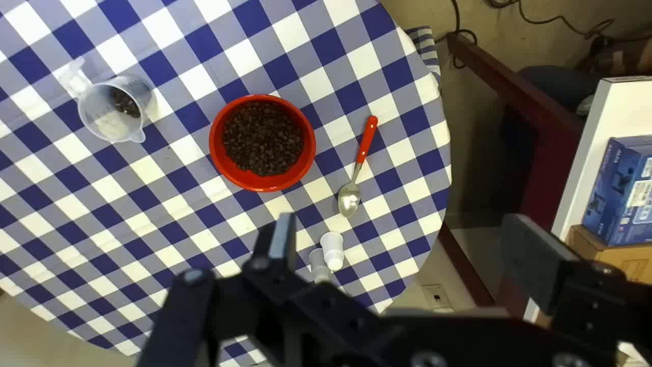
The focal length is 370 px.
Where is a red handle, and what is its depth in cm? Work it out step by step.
Position in the image: (372, 121)
Edge pixels: (359, 163), (374, 116)
Span in the image = √((374 - 359)² + (163 - 116)²) = 49 px
Actual span ≈ 8.6 cm
Distance from the camera = focal length × actual span / span in the image = 370 × 8.6 / 49 = 64.9 cm
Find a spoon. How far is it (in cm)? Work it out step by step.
Position in the image: (349, 191)
Edge pixels: (343, 215), (372, 116)
Span in the image = √((372 - 343)² + (215 - 116)²) = 103 px
Actual span ≈ 18.8 cm
Distance from the camera = focal length × actual span / span in the image = 370 × 18.8 / 103 = 67.5 cm
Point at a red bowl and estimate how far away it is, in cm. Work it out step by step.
Position in the image: (245, 179)
Edge pixels: (209, 143), (315, 143)
Span in the image = 315 - 209 = 106 px
Actual span ≈ 16.3 cm
Distance from the camera = focal length × actual span / span in the image = 370 × 16.3 / 106 = 56.9 cm
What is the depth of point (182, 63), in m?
0.564
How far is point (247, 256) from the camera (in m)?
0.755
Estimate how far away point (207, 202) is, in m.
0.687
